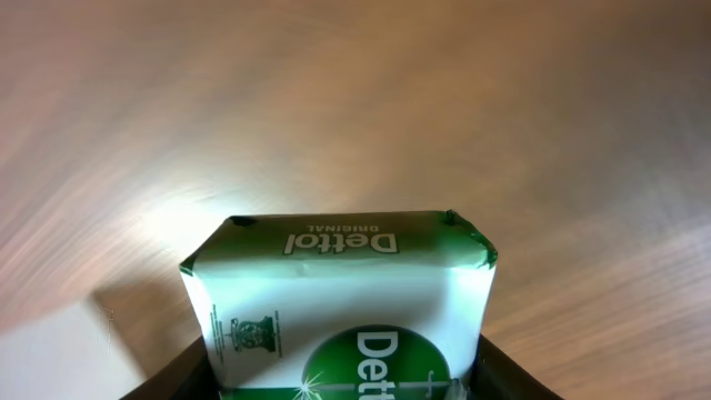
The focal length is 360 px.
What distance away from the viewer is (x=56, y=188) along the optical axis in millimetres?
315

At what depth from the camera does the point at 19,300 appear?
364 mm

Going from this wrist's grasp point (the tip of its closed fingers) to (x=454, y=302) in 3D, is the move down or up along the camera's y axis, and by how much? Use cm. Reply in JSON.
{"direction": "up", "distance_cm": 1.7}

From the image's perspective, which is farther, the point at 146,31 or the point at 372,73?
the point at 146,31

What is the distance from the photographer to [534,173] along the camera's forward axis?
0.669 ft

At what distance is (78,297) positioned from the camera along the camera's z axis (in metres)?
0.337

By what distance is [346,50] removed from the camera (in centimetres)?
21.9

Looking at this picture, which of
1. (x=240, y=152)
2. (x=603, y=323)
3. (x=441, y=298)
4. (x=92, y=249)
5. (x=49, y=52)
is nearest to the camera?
(x=441, y=298)

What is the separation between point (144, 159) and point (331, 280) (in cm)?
27.4

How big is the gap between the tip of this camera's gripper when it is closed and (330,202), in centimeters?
15.3

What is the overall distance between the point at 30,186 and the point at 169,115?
17.4cm

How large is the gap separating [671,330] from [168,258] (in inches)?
13.59

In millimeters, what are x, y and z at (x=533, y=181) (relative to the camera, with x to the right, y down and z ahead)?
(104, -10, 205)

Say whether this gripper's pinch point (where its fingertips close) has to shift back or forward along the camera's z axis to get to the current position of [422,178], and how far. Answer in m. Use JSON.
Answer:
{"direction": "forward", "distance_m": 0.128}

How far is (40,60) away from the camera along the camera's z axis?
28.8cm

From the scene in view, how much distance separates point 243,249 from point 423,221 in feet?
0.120

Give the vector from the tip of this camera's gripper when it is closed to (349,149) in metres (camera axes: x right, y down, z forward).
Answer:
(-0.002, -0.067, 0.137)

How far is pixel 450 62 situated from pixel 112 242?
1.004 ft

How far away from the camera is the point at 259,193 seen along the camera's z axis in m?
0.257

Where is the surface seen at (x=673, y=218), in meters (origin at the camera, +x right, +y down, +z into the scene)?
(0.171, 0.010, 0.189)

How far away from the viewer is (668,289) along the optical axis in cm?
19.7

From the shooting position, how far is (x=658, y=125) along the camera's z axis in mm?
183

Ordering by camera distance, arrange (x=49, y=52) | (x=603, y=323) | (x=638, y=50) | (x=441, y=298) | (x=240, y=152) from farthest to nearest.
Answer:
1. (x=49, y=52)
2. (x=240, y=152)
3. (x=603, y=323)
4. (x=638, y=50)
5. (x=441, y=298)

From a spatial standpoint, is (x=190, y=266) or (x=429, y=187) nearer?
(x=190, y=266)

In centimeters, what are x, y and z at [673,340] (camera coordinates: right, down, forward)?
(18.2, 8.0, 20.2)

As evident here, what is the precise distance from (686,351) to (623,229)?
3.12 inches

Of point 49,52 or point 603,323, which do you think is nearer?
point 603,323
